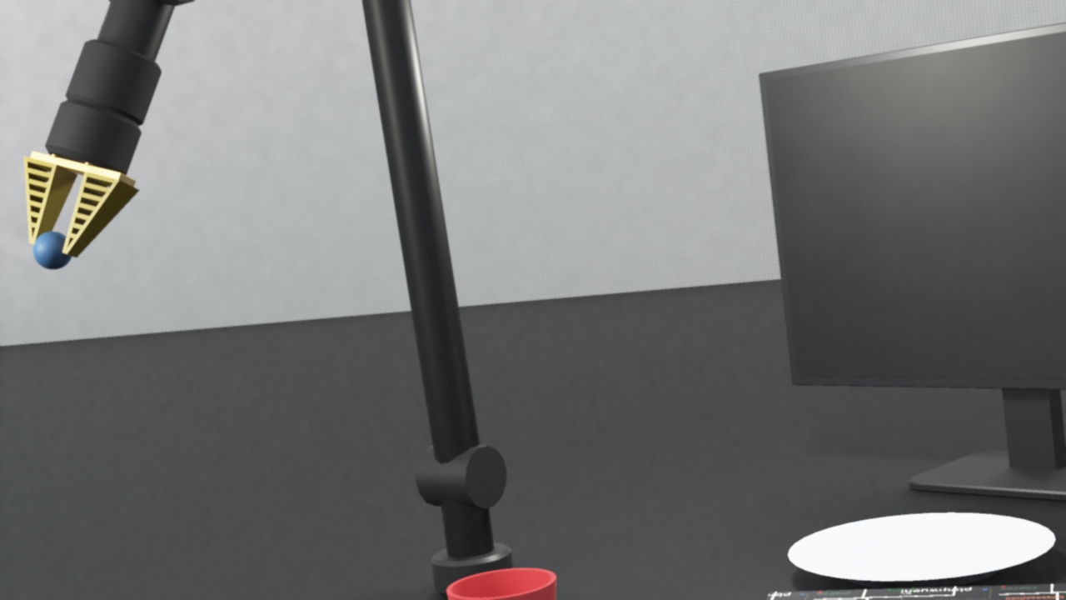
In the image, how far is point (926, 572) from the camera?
1380 mm

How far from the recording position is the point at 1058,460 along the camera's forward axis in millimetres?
1696

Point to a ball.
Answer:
(51, 251)

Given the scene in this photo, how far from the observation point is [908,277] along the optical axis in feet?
5.838

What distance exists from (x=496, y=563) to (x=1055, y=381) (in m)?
0.629

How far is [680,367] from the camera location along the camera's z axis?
2.985 metres

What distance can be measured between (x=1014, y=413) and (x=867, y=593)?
52.9 centimetres

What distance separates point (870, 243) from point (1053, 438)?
11.69 inches

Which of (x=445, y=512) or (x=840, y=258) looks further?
(x=840, y=258)

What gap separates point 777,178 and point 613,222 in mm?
3025

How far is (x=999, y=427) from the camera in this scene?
6.631ft

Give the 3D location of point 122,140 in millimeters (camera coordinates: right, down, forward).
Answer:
(-308, -120, 1186)

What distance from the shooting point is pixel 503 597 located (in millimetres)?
1109

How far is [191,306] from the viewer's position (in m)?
5.596

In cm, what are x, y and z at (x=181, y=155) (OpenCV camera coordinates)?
(-122.8, -50.6, 553.7)

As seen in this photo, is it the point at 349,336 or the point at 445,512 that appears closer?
the point at 445,512

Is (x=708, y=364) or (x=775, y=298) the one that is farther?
(x=775, y=298)

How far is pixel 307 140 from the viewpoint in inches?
209.63
